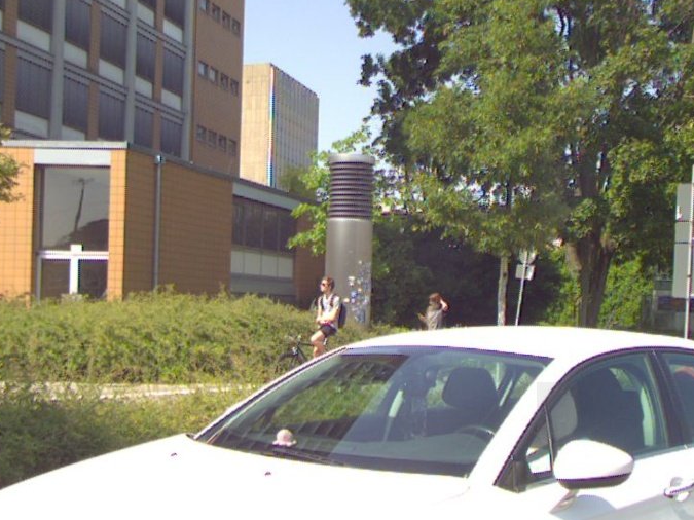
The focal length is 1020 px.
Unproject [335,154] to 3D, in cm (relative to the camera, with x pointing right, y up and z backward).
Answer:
(-25, 201, -2054)

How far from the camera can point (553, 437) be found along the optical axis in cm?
417

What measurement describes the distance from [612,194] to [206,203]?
12248mm

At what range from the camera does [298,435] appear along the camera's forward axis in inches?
156

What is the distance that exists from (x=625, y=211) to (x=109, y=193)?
15.5 meters

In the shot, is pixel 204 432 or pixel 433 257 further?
pixel 433 257

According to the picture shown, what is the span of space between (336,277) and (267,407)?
12147mm

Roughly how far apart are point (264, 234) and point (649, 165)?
11927mm

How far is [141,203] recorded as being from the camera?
84.1 feet

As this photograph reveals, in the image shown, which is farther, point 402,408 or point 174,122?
point 174,122

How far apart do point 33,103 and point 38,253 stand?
60.6 feet

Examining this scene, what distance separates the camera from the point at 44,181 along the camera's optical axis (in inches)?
1021

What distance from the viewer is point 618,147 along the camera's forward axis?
3358 cm

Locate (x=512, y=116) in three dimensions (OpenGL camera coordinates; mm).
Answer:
(2041, 1724, -13195)

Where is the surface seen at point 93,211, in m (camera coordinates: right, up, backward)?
(-7.26, 1.36, -28.67)

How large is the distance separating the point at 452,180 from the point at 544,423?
1000cm

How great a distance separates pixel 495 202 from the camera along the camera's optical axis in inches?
549

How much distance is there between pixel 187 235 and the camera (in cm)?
2801

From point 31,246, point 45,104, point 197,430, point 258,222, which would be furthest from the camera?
point 45,104

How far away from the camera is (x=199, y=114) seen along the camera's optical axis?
5847 centimetres

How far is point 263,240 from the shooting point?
3366 centimetres

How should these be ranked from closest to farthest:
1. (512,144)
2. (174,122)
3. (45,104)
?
(512,144) → (45,104) → (174,122)

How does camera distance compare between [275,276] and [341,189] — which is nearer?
[341,189]
